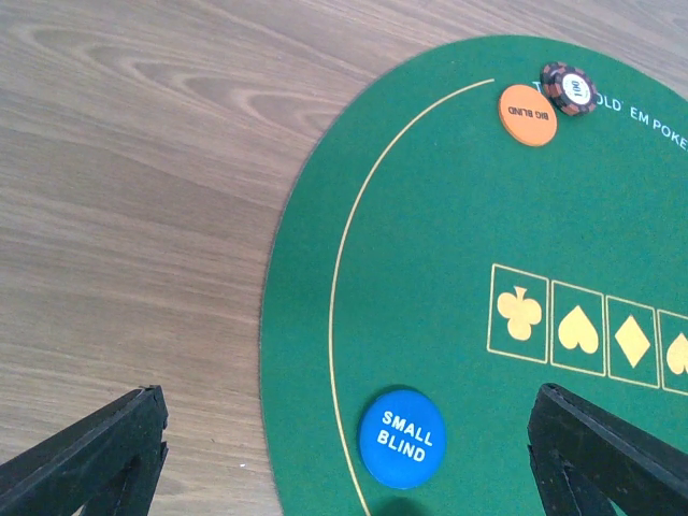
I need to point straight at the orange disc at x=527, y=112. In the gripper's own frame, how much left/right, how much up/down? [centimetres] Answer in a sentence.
The in-plane displacement from the gripper axis to the orange disc at x=527, y=112 amounts to 13.4 cm to the right and 3.9 cm up.
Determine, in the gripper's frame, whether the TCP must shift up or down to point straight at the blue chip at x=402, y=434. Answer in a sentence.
In the end effector's frame, pointing straight at the blue chip at x=402, y=434 requires the gripper to move down.
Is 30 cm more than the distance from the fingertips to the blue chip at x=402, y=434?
yes
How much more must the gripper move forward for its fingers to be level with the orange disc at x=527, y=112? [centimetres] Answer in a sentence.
The along-axis distance from the fingertips to the orange disc at x=527, y=112 works out to 25.1 cm.
